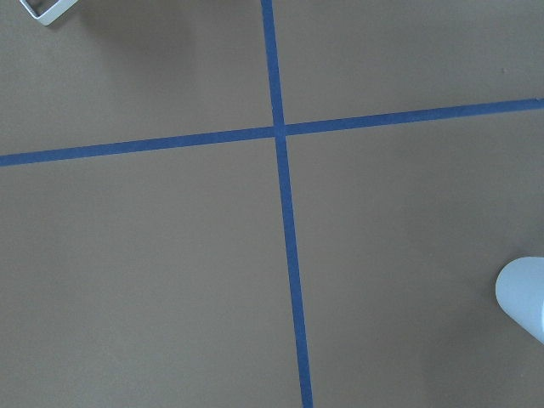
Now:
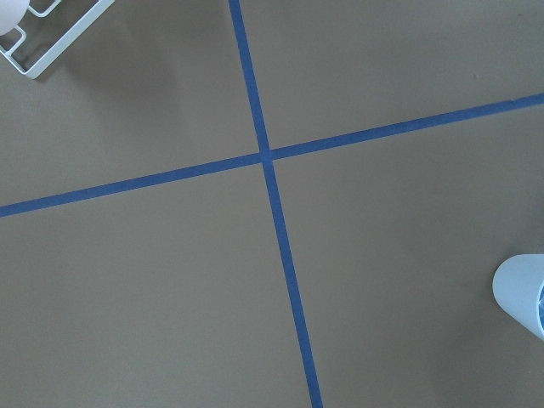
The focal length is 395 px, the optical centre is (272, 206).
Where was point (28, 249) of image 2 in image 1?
[25, 202]
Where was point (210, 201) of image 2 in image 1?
[217, 171]
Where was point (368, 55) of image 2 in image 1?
[396, 37]
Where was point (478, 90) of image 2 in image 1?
[504, 85]
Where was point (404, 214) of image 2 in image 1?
[414, 204]
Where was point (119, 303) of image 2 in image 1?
[114, 266]
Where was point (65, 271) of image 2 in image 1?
[61, 228]
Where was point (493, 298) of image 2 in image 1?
[494, 298]
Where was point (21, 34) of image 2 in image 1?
out of view
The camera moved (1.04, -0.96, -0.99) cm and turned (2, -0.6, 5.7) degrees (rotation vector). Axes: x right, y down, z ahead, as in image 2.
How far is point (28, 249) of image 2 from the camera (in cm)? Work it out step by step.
Match in image 1: (25, 202)
Lens distortion: small
With the camera's turn undone = (25, 202) rotated by (-2, 0.6, -5.7) degrees = (32, 240)
Disparity in y = 240 − 249 = -9 px, too small to triangulate
Depth by eye ≈ 37.8 cm
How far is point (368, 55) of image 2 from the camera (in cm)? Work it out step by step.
Match in image 1: (396, 37)
Lens distortion: small
With the camera's turn undone = (396, 37) rotated by (-2, 0.6, -5.7) degrees = (382, 41)
Disparity in x = 382 − 368 = 14 px
Pixels from centre = 382 − 272 = 110 px
Depth = (focal length × move right − pixels from centre × move ahead) / disparity = (395 × 1.04 − 110 × (-0.99)) / 14 = (410.8 − (-108.9)) / 14 = 519.7 / 14 = 37.1 cm
